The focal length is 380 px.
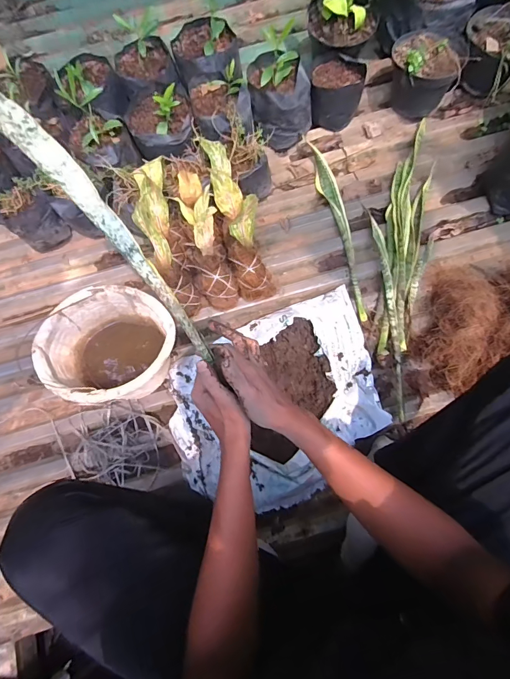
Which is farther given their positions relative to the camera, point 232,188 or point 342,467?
point 232,188

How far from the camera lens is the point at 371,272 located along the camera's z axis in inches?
34.65

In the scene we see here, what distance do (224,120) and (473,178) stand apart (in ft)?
2.06

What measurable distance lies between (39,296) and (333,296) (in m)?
0.71

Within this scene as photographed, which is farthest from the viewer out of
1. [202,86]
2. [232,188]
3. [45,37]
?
[45,37]

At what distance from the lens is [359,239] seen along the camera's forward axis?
3.011 ft

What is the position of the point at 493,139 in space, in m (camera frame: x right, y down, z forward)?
(0.594, -0.498, 0.937)

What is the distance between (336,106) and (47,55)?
0.92 metres

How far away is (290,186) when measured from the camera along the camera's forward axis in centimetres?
99.2

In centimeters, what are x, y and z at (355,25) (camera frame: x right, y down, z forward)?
(24.4, -76.2, 91.4)

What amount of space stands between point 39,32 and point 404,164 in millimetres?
1191

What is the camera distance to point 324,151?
100.2 cm

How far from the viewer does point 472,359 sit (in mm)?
730

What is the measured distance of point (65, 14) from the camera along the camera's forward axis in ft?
3.92

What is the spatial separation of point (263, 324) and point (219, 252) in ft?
0.61

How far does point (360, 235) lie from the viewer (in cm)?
91.5

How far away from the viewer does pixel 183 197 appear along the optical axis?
0.82 meters

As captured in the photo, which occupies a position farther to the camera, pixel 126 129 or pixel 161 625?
pixel 126 129

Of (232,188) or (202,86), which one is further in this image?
(202,86)

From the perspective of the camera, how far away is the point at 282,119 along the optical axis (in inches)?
35.47

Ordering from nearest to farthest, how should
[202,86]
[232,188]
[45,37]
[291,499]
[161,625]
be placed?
1. [161,625]
2. [291,499]
3. [232,188]
4. [202,86]
5. [45,37]

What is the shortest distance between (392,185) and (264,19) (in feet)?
2.27

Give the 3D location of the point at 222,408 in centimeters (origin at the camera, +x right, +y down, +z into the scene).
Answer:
(-4.2, 9.0, 49.1)
